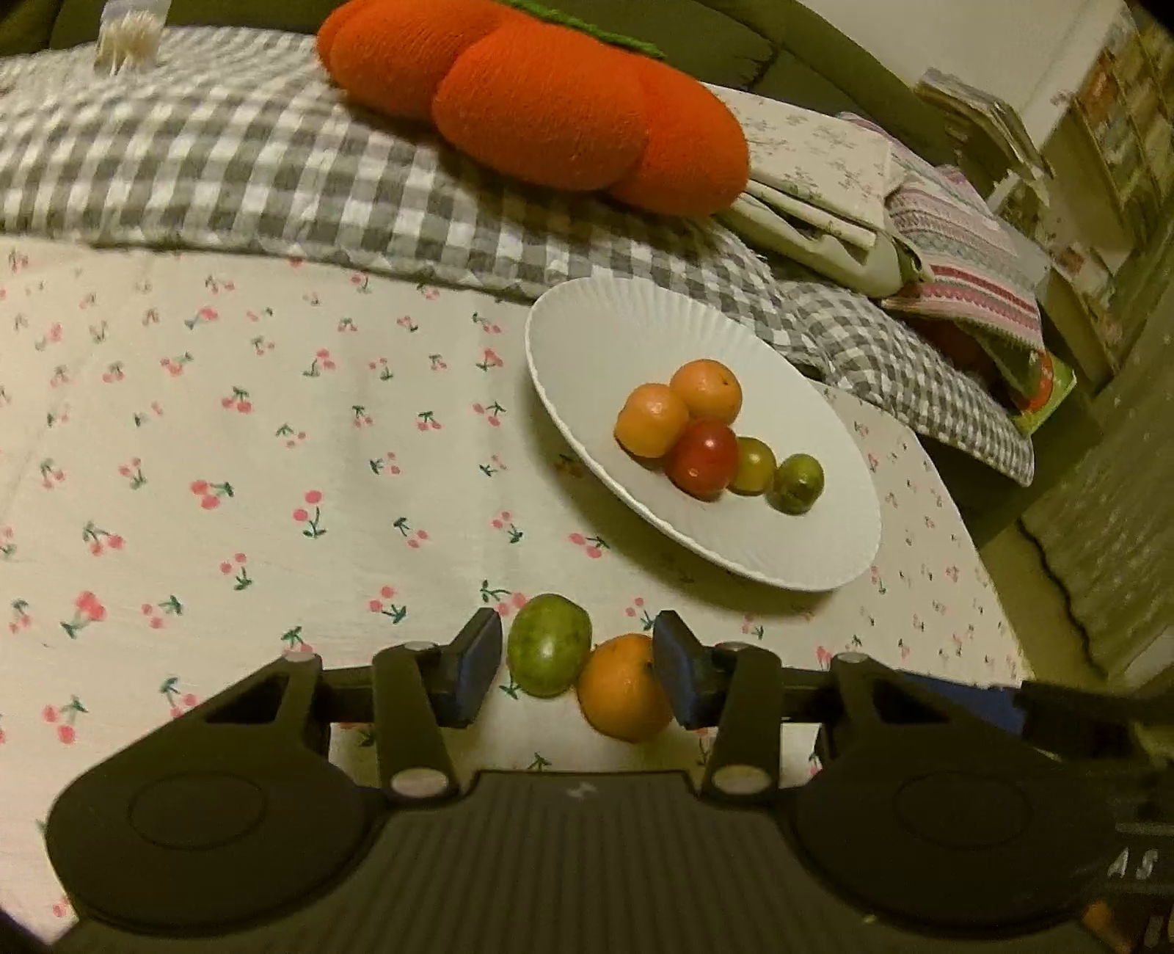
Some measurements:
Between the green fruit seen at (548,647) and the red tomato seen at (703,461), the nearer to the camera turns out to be the green fruit.
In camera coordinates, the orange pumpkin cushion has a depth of 25 centimetres.
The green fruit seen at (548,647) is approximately 3 centimetres in width.
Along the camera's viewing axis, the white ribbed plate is 28 centimetres out.
